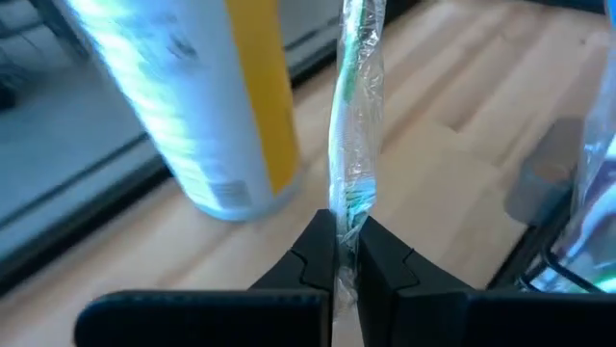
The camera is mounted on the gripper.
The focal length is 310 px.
<question>What is the depth value of the spot at (x=492, y=200)?</question>
<answer>0.249 m</answer>
<question>is the spot at (x=143, y=172) closer than 0.6 m to the camera
Yes or no?</question>
<answer>Yes</answer>
<question>Say the depth of the spot at (x=508, y=272).</question>
<answer>0.210 m</answer>
<question>Which is farther away in this picture, the spot at (x=551, y=40) or the spot at (x=358, y=116)?</question>
<answer>The spot at (x=551, y=40)</answer>
<question>Camera-to-spot at (x=324, y=92) range?</question>
<answer>0.363 m</answer>
<question>how far apart the spot at (x=324, y=92) and the spot at (x=492, y=200)</question>
<answer>0.208 m</answer>
<question>Are the camera and the spot at (x=315, y=109) less than 0.9 m apart? Yes or no?</question>
<answer>Yes</answer>
